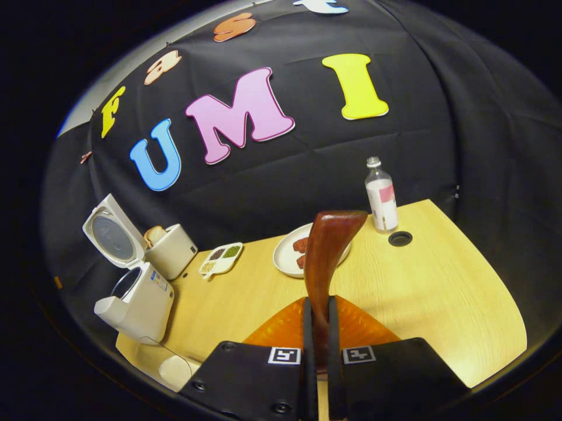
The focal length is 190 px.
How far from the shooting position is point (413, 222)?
0.354 metres

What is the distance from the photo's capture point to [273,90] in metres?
0.488

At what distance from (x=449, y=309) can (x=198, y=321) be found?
0.516 m

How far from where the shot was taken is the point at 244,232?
755 mm

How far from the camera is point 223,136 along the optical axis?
592 mm

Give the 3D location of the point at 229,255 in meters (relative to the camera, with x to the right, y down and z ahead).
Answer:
(-0.177, 0.165, 0.590)

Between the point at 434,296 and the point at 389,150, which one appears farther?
the point at 389,150

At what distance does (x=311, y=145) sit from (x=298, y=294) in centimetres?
47.8

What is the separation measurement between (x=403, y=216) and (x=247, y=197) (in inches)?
20.37

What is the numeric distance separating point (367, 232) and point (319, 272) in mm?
356

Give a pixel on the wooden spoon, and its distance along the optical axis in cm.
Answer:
[324, 246], 10.1 cm

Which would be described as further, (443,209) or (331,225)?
(443,209)

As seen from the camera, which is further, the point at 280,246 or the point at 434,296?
the point at 280,246

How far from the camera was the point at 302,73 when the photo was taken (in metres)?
0.443

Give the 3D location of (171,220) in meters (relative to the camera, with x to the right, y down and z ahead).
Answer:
(-0.539, 0.048, 0.799)

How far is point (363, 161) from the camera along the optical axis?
535 millimetres

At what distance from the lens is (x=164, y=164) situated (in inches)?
26.74

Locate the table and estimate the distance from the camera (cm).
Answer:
[441, 292], 17.4 cm

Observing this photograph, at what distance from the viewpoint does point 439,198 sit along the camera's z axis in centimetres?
52.2
